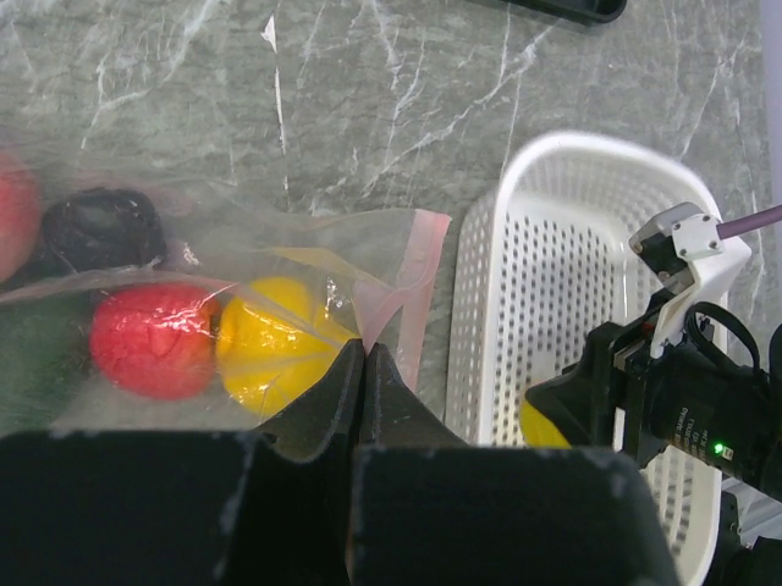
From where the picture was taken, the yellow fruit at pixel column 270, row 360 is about 10 inches away.
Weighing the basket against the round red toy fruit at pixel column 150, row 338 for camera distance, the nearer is the round red toy fruit.
